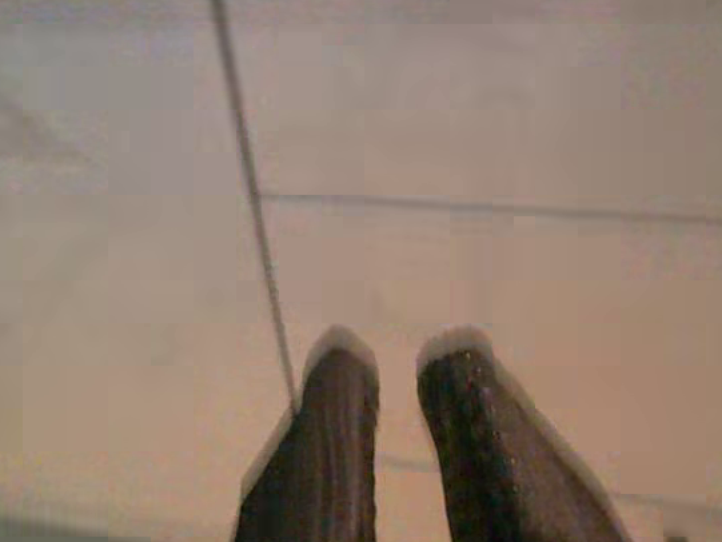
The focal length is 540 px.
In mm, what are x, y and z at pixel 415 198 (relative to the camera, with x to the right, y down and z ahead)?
(32, -42, 314)

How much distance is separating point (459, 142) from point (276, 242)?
0.141m

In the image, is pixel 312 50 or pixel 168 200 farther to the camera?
pixel 168 200

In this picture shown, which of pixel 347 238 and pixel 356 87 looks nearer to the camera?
pixel 356 87

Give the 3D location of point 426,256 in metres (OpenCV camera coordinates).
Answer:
(0.041, -0.008, 0.335)

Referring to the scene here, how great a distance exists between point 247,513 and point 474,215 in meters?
0.265

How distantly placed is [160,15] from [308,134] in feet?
0.333

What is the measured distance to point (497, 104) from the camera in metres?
0.270

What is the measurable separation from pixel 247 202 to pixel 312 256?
0.056m

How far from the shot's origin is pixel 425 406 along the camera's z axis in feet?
0.290

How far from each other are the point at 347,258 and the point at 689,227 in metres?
0.197

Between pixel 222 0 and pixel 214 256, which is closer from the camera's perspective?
pixel 222 0

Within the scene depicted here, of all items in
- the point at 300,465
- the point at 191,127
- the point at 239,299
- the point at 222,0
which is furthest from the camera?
the point at 239,299

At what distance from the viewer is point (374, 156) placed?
0.307 meters

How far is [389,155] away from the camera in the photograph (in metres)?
0.304

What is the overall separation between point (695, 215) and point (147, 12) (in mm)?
314

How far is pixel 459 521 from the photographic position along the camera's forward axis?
0.070 meters

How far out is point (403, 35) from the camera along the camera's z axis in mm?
261

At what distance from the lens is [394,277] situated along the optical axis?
0.349m

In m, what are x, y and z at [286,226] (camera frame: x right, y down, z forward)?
(-0.049, -0.029, 0.351)

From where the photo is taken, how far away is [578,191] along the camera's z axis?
11.29 inches

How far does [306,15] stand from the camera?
26.8 centimetres

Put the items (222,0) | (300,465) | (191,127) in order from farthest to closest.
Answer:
(191,127) > (222,0) > (300,465)
